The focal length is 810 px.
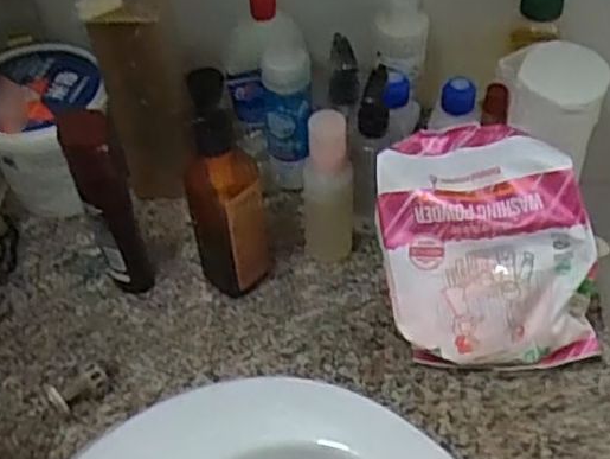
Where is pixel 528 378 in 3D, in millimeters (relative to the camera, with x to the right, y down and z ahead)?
(198, 132, 716)

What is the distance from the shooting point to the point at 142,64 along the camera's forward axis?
74.8 centimetres

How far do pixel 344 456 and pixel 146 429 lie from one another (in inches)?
6.63

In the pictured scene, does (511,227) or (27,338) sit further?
(27,338)

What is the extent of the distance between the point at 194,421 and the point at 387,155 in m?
0.281

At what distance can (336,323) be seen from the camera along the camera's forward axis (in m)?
0.773

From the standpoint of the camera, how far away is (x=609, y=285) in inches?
46.47

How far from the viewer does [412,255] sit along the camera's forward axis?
69.9 cm

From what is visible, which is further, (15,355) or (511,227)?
(15,355)

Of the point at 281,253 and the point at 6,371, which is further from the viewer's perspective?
the point at 281,253

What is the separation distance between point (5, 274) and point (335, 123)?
36.8 cm

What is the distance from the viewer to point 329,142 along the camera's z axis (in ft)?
2.376

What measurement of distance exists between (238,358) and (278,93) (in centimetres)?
26.2

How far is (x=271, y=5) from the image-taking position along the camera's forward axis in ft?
2.655

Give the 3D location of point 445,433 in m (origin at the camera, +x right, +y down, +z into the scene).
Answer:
(0.120, 0.173, 0.690)

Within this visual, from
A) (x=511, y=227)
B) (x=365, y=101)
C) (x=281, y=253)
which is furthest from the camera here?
(x=281, y=253)

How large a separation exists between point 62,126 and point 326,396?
31.6cm

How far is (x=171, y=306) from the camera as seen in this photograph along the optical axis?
2.584 feet

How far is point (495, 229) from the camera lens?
66.7 cm

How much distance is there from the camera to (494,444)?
68.2 centimetres

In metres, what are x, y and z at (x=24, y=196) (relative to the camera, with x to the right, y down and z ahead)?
(-0.293, -0.035, 0.852)

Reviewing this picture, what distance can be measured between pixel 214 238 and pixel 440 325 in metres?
0.218

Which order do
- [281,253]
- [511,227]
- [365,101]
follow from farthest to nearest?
[281,253], [365,101], [511,227]
